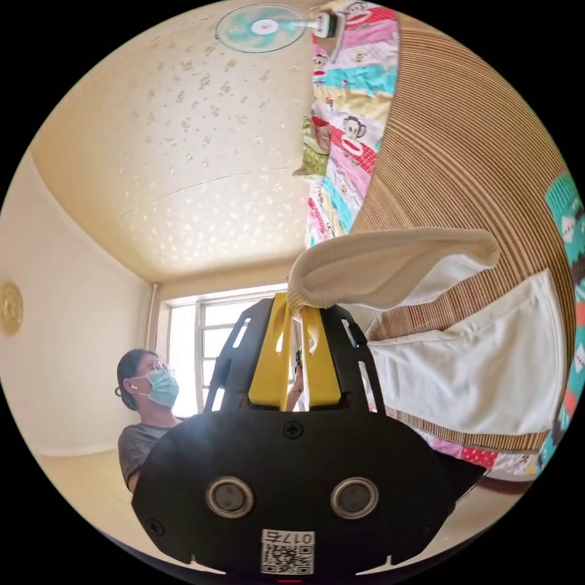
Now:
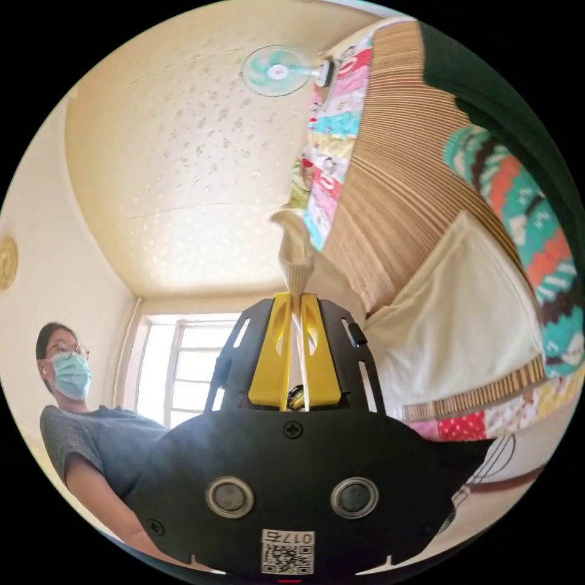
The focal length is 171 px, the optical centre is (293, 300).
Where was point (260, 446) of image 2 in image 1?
on the gripper
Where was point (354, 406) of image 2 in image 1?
on the gripper
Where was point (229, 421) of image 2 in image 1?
on the gripper
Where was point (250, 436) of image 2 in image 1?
on the gripper
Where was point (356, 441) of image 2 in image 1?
on the gripper
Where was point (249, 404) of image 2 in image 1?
on the gripper
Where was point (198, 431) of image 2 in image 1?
on the gripper
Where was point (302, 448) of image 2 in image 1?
on the gripper
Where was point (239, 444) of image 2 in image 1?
on the gripper
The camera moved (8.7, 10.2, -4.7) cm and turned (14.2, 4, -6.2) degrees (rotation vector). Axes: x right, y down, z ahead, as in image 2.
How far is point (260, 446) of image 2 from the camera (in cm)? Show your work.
Match in image 1: it moves with the camera, so can't triangulate
Estimated depth ≈ 4.0 cm
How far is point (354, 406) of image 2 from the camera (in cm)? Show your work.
Match in image 1: it moves with the camera, so can't triangulate
Estimated depth ≈ 5.6 cm
